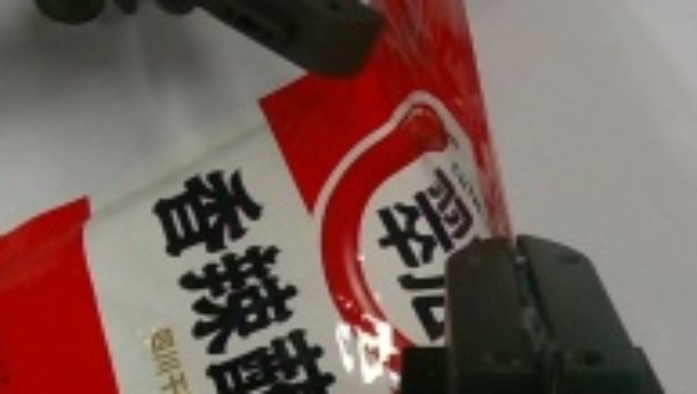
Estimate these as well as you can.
(1) Between the surface at <297, 374> and the packet at <225, 330>, how far is it? Give it in centimeters. Answer in a sentence.
Solution: The surface at <297, 374> lies at a distance from the packet at <225, 330> of about 2.3 centimetres.
(2) depth of the surface at <222, 348>
Give it in centimeters. Answer in a sentence.
Solution: The estimated depth of the surface at <222, 348> from the camera is 19.1 centimetres.
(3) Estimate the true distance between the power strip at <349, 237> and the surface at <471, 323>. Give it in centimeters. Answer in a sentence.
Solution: There isn't a power strip in this view.
(4) Say how far the surface at <460, 305> is from the surface at <460, 356>. Give it in centimeters. Answer in a sentence.
Solution: distance from the surface at <460, 305> to the surface at <460, 356> is roughly 1.3 centimetres
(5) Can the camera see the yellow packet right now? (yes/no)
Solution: No.
